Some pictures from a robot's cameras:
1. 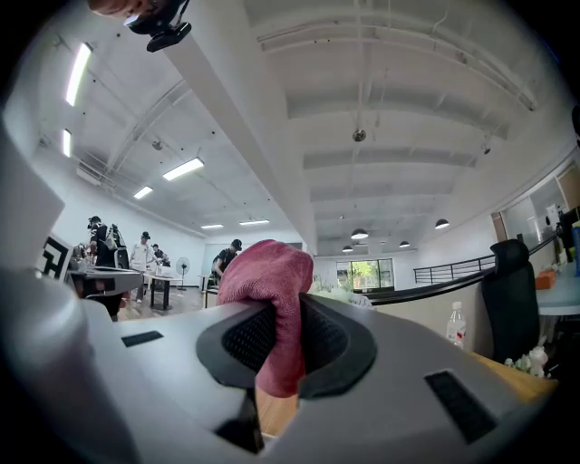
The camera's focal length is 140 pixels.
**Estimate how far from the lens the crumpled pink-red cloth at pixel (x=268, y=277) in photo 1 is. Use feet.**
0.3

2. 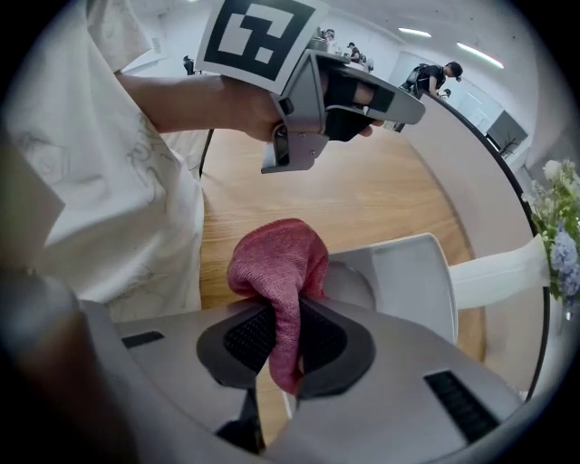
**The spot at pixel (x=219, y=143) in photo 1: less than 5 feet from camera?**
No

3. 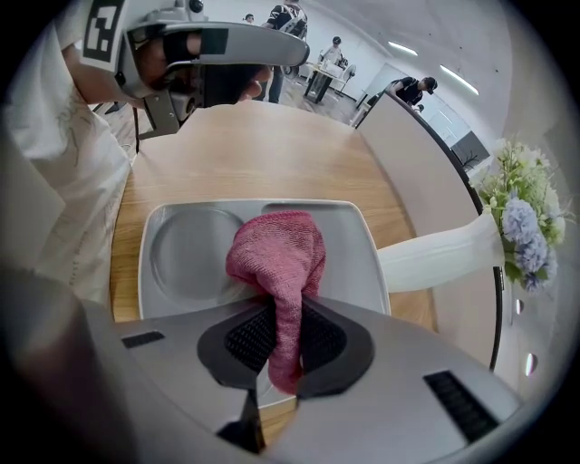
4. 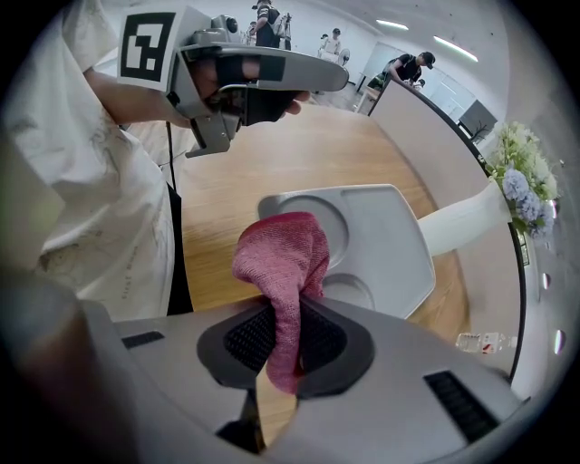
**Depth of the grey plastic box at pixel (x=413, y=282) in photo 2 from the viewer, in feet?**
0.4

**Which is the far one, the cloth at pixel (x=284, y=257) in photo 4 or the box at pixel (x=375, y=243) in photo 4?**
box

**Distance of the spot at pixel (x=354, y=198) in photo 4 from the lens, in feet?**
0.6

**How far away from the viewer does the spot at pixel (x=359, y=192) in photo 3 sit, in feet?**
1.2

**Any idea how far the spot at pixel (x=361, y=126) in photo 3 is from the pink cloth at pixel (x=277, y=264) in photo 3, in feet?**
2.5

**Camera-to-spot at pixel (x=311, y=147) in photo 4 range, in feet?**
1.1

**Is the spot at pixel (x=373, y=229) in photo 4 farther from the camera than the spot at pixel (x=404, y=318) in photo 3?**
No

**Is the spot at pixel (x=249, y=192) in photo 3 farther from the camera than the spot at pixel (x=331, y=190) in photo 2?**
No

